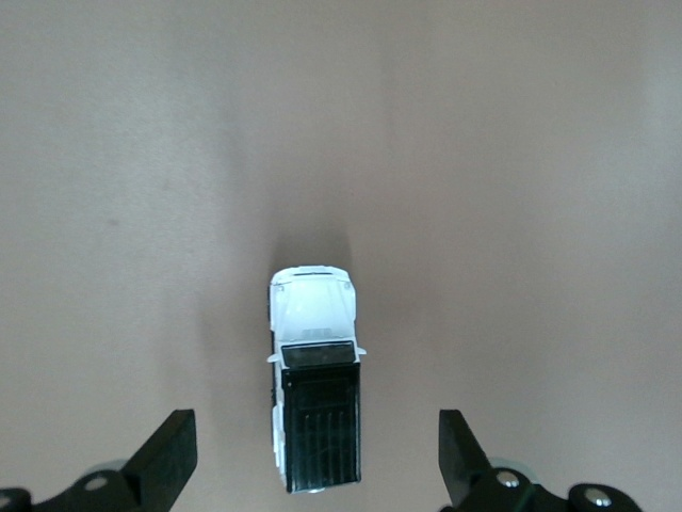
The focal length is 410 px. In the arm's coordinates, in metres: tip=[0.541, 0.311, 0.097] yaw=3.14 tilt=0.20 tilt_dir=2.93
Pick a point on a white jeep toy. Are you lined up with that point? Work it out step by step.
White jeep toy: pixel (315, 351)
Going straight down, the gripper lands at: (305, 370)
Error right in the image ≈ 0.007 m
Error up in the image ≈ 0.006 m
Image right, in the arm's axes = (cos(yaw), sin(yaw)) = (cos(3.14), sin(3.14)) = (-1.000, 0.002)
Image up, in the arm's axes = (-sin(yaw), cos(yaw)) = (-0.002, -1.000)
Move = error right * image right + error up * image up = 0.007 * (-1.000, 0.002) + 0.006 * (-0.002, -1.000) = (-0.007, -0.006) m
New position = tip + move = (0.541, 0.311) + (-0.007, -0.006) = (0.534, 0.305) m
Distance to move = sqrt((-0.007)^2 + (-0.006)^2) = 0.009 m
Lined up (within 0.02 m)? 0.009 < 0.02, so yes
